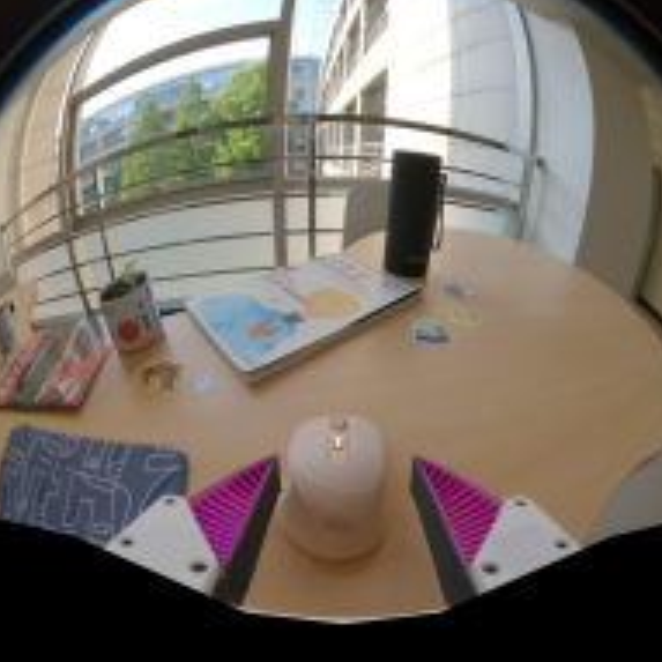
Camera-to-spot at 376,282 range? 17.9 in
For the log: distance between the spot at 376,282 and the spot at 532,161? 70.8 in
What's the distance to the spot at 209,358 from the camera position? 12.5 in
